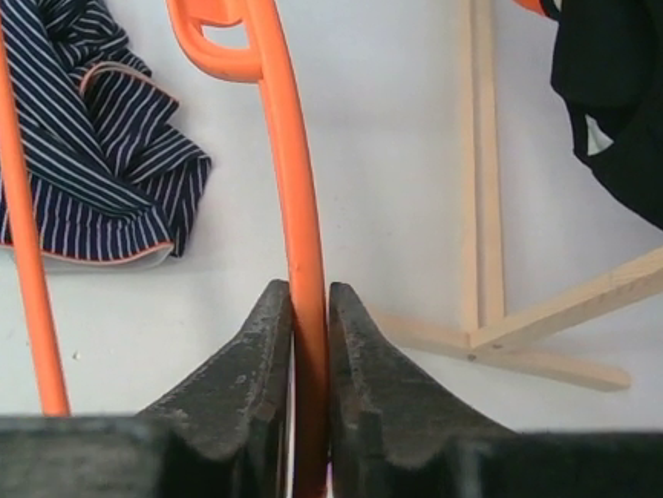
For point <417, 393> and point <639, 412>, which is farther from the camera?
Point <639, 412> is further.
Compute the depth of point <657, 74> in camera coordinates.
28 centimeters, roughly.
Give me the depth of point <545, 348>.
52 centimeters, roughly.
